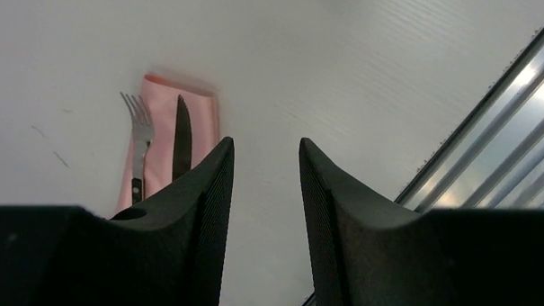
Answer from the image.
What is the forward (approach-axis) distance from the jaw tips to the fork (inches)? A rough figure will do.
5

whats the distance gripper tips -> the salmon-pink napkin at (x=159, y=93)
I need it in inches. A rough figure will do.
8

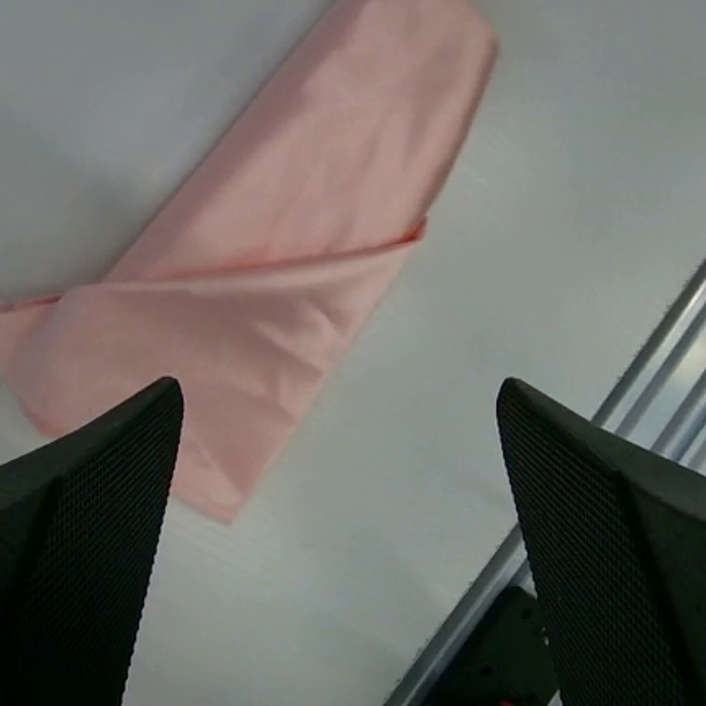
What is the forward (approach-axis) distance from the jaw tips to the salmon-pink napkin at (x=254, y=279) (inches)? A rough figure will do.
4

whats the distance gripper tips -> the black bracket at (x=502, y=665)
I need it in inches. A rough figure will do.
12

